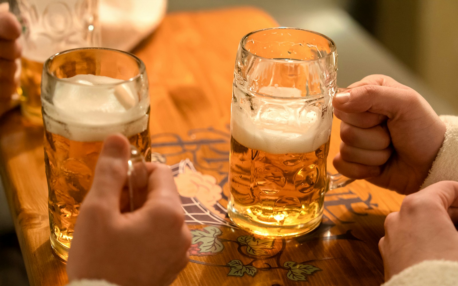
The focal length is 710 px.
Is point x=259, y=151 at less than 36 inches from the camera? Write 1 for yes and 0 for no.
1
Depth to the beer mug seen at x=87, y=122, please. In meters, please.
0.618 meters
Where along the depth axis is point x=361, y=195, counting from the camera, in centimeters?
83.6 centimeters
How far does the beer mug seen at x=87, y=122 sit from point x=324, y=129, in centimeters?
23.8 centimeters
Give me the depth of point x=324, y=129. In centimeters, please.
71.3 centimeters
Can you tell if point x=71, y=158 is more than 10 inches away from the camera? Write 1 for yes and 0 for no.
1
